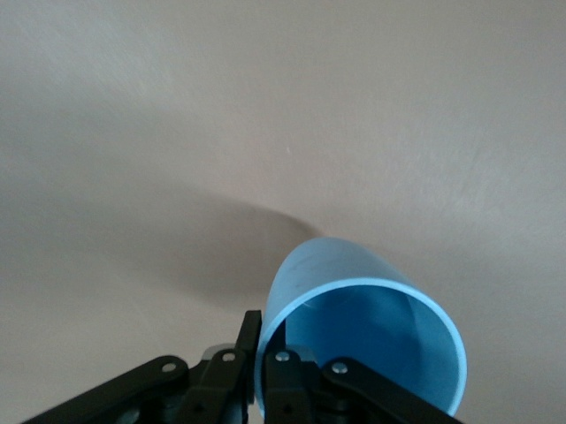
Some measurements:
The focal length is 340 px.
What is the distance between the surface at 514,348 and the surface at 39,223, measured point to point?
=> about 0.367 metres
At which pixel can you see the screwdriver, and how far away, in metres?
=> I don't see a screwdriver.
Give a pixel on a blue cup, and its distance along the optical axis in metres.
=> 354,305, 0.212 metres
